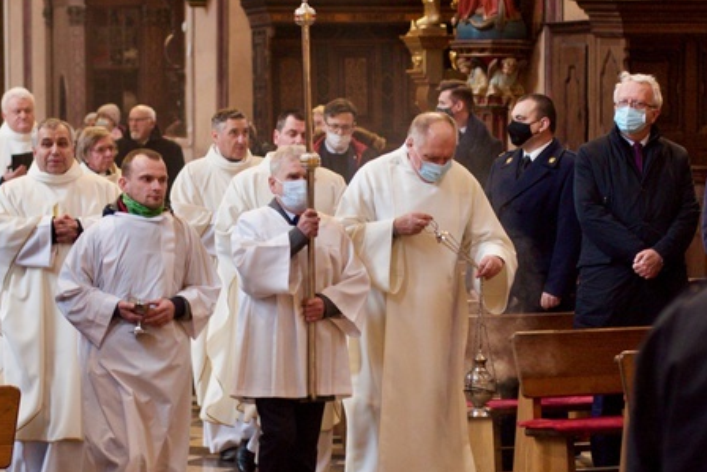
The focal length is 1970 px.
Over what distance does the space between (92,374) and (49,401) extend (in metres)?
1.88

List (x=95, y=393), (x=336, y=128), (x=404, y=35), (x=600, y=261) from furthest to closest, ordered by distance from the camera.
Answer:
(x=404, y=35) > (x=336, y=128) > (x=600, y=261) > (x=95, y=393)

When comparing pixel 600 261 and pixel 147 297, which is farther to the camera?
pixel 600 261

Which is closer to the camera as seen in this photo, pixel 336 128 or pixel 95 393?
pixel 95 393

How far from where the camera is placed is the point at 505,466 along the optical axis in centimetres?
1006

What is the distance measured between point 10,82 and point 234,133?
1384 centimetres

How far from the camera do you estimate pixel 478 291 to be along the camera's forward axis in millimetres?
9038

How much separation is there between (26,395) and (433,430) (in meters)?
2.15

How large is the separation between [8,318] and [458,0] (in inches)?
236

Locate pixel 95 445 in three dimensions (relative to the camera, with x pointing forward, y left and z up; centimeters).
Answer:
(779, 102, -83)

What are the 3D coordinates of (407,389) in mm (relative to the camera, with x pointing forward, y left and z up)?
(8751, -241, -678)

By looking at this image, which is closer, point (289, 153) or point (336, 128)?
point (289, 153)

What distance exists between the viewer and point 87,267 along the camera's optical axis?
7.91 meters

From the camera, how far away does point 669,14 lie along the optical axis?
13203 millimetres

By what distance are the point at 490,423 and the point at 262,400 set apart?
1691 millimetres

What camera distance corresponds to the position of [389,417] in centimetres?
874

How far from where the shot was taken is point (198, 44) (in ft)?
64.9

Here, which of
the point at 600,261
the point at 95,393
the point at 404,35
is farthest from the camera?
the point at 404,35

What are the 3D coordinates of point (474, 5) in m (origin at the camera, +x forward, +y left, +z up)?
(14.58, -0.89, 1.70)

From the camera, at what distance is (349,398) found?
29.0ft

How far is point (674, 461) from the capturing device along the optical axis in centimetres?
375

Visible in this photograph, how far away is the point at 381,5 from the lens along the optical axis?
17482mm

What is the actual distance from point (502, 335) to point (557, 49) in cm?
454
